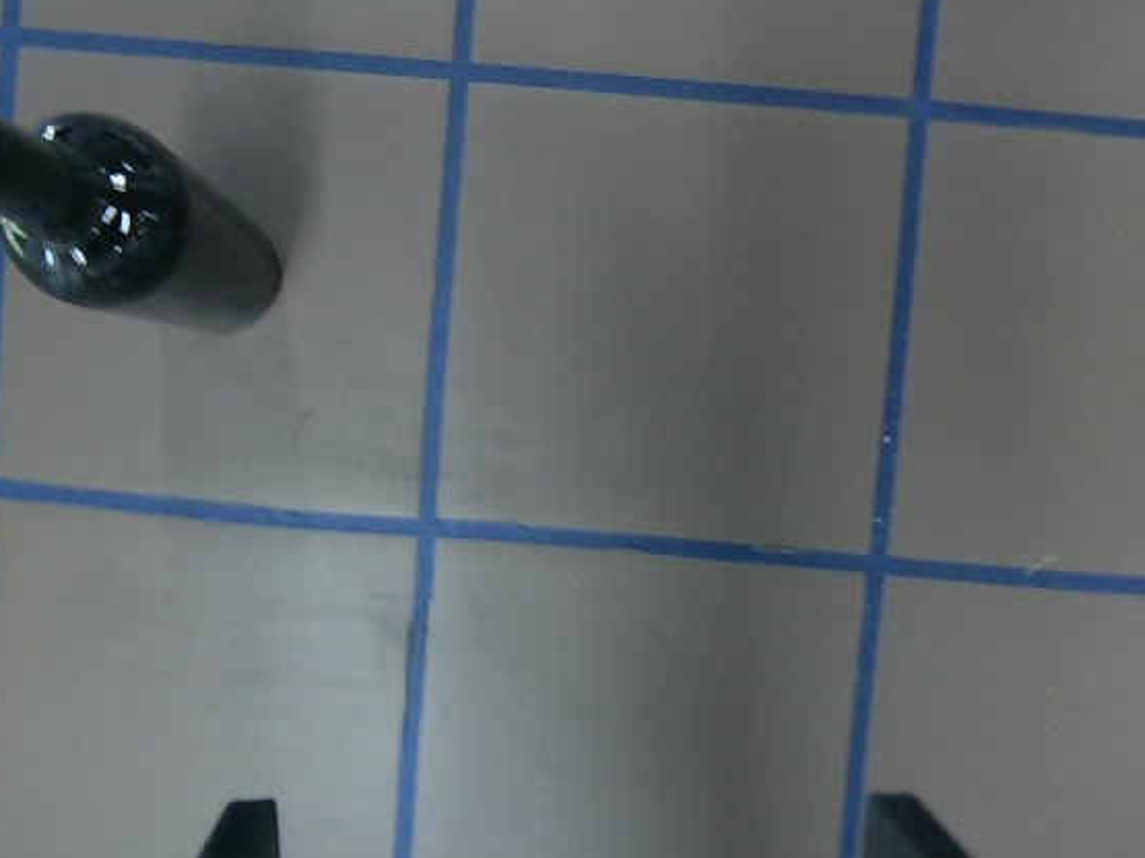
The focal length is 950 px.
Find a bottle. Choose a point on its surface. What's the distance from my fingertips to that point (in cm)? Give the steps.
Where the fingertips would meet: pixel (564, 818), depth ≈ 16.0 cm
Bottle: pixel (110, 225), depth ≈ 33.0 cm
Ahead = object depth - fingertip depth = 33.0 - 16.0 = 17.0 cm
Right of the fingertips ≈ -14.5 cm
Down from the fingertips ≈ -14.3 cm
Straight-line distance = √(ahead² + right² + down²) = √(17.0² + (-14.5)² + (-14.3)²) = 26.5 cm
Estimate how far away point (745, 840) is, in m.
0.52
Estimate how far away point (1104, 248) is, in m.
0.50
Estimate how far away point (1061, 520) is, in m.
0.51
